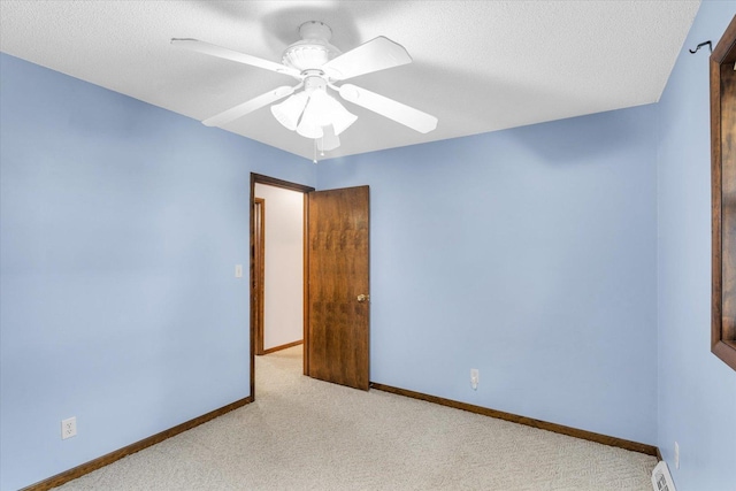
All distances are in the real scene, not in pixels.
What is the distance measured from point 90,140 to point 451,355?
9.96ft

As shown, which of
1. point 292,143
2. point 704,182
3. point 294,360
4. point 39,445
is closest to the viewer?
point 704,182

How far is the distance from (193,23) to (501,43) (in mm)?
1405

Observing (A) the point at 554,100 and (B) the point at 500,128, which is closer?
(A) the point at 554,100

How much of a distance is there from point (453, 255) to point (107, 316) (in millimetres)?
2549

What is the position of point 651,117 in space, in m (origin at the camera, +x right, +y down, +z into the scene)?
(1.87, -0.84, 2.51)

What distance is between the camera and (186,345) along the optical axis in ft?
9.32

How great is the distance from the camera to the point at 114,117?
7.91 feet

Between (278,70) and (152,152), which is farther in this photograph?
(152,152)

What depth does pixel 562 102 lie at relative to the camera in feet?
8.25

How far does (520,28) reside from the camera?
66.2 inches

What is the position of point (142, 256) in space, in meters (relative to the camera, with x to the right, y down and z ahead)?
(-1.52, 0.08, 2.55)

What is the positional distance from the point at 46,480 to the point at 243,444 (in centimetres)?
105

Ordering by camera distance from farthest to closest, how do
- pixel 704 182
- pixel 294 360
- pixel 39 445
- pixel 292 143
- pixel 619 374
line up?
pixel 294 360 → pixel 292 143 → pixel 619 374 → pixel 39 445 → pixel 704 182

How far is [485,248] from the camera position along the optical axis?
3.10m

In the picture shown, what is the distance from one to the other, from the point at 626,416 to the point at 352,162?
306cm

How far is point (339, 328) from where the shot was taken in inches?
150

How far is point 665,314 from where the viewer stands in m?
2.28

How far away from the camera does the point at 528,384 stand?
2.92 meters

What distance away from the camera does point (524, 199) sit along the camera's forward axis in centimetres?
295

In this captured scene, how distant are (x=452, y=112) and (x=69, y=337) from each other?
280cm

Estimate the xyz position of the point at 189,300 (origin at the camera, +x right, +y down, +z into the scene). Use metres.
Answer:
(-1.35, 0.42, 2.86)

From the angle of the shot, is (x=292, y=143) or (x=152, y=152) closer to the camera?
(x=152, y=152)
